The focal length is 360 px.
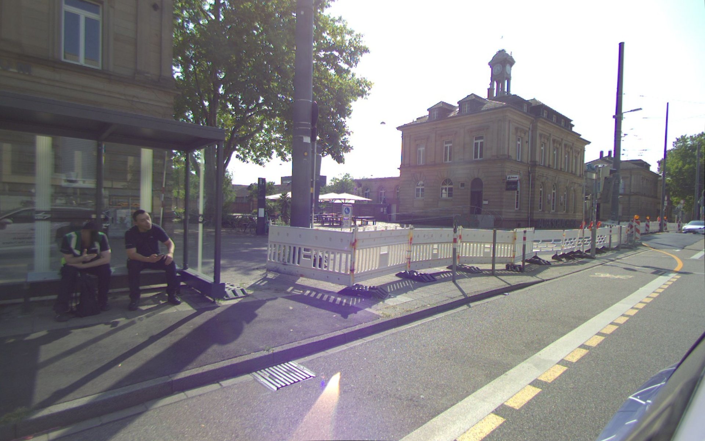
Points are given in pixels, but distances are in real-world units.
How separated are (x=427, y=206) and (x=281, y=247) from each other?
105 feet

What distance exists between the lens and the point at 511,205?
3260 centimetres

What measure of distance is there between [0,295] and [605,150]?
86.8 meters

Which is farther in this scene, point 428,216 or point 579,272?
point 428,216

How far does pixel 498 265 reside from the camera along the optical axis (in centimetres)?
1072

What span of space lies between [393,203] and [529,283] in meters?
34.5

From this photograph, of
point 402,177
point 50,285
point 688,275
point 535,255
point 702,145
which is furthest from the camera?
point 702,145

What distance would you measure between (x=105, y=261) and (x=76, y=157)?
9.49m

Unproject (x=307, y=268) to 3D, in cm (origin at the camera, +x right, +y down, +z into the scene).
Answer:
(-91, 113, 819)

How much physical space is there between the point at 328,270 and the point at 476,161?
29.0m

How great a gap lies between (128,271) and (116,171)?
30.0 ft

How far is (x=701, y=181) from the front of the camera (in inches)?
2275

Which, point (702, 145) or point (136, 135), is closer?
point (136, 135)

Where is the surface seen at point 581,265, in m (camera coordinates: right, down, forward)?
(7.10, 1.45, 11.08)

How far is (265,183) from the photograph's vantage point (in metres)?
18.1

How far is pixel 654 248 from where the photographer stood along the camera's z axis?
18.2 metres

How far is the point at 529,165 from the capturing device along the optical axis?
3465cm

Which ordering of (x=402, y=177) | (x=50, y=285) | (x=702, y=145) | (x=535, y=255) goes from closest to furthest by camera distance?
(x=50, y=285) < (x=535, y=255) < (x=402, y=177) < (x=702, y=145)

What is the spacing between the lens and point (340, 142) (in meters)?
23.3

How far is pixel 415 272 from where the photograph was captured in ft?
25.9

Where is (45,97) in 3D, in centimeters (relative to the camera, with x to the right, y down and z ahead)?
(-326, -123, 393)

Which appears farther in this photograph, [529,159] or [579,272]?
[529,159]

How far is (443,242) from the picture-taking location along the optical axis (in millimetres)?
9053
